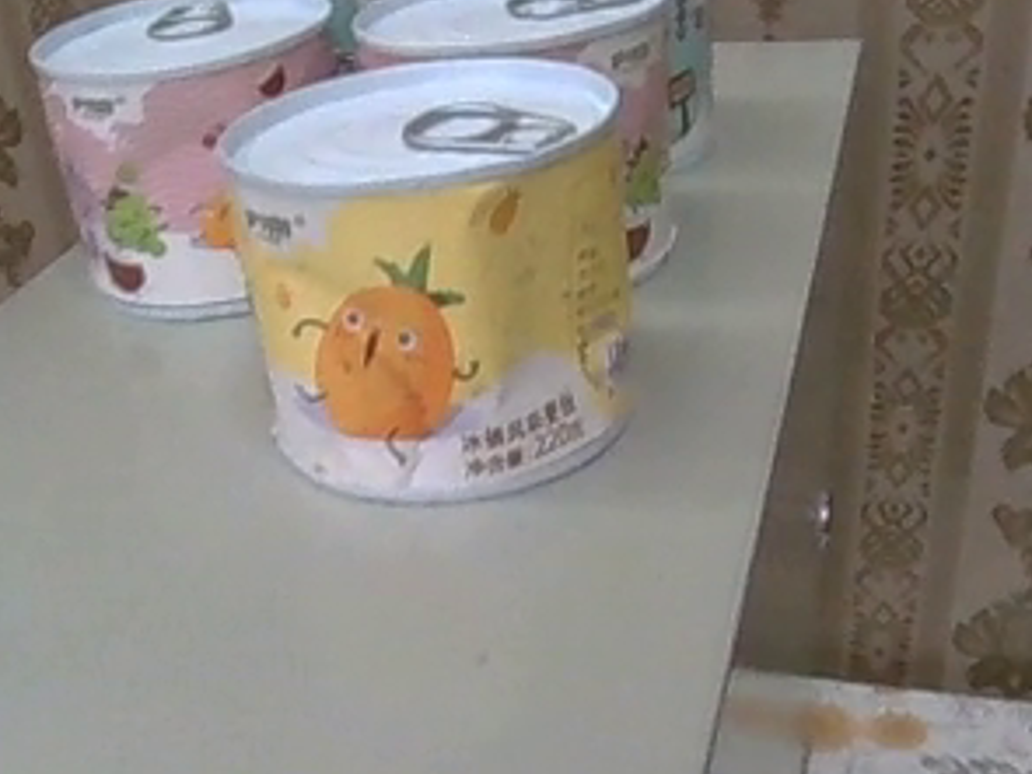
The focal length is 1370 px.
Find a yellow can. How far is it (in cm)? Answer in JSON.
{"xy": [428, 208], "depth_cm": 22.7}
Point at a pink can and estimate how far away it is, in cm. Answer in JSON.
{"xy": [148, 78], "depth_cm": 30.9}
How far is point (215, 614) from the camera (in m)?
0.237
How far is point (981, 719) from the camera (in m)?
0.703
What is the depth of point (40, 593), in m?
0.248
